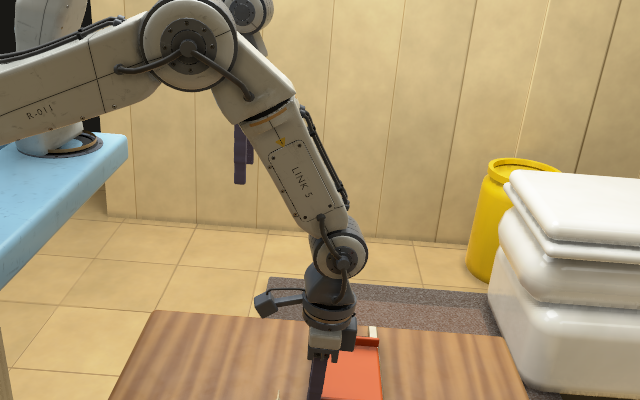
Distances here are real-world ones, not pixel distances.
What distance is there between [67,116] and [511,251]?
173.0cm

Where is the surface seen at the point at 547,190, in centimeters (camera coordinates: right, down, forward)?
(76.7, -3.2, 199.1)

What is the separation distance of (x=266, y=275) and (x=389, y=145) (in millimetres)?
831

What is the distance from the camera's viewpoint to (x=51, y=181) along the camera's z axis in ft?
2.768

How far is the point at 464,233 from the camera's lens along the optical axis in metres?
2.936

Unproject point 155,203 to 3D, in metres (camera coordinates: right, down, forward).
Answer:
(-0.813, 0.017, 2.918)

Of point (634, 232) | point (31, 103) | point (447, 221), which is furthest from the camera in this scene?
point (447, 221)

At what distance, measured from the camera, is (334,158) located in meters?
2.796

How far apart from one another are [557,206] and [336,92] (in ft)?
3.817

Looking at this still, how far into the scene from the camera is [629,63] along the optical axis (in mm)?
2579

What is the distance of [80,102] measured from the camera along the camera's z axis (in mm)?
576

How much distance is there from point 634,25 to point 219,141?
1891 millimetres

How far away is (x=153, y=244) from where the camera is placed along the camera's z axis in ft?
8.969

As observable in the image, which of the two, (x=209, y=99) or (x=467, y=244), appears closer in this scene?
(x=209, y=99)

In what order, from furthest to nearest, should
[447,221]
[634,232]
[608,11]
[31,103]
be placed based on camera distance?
[447,221] > [608,11] > [634,232] > [31,103]

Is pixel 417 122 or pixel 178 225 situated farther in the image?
pixel 178 225

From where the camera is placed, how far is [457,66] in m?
2.606

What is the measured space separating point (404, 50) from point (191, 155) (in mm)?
1101

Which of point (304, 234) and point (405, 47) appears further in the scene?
point (304, 234)

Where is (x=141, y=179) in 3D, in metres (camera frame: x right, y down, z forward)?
(-0.868, -0.100, 2.868)

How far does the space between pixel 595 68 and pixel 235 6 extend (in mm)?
2233

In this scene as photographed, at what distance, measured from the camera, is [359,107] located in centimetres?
269.3

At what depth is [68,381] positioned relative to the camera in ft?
6.186
